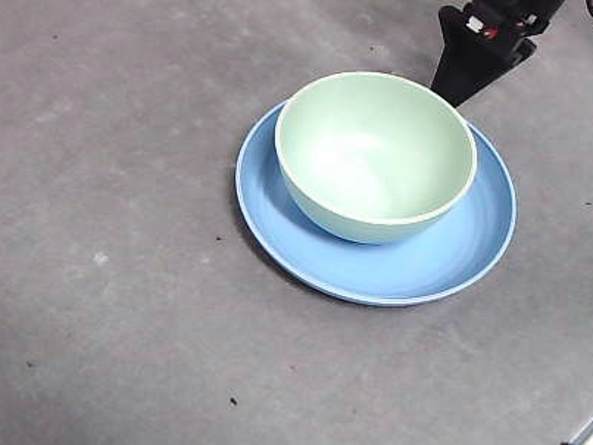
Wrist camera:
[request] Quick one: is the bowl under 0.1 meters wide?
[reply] no
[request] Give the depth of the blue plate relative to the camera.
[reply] 0.460 meters
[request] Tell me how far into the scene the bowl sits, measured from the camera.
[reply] 0.508 meters
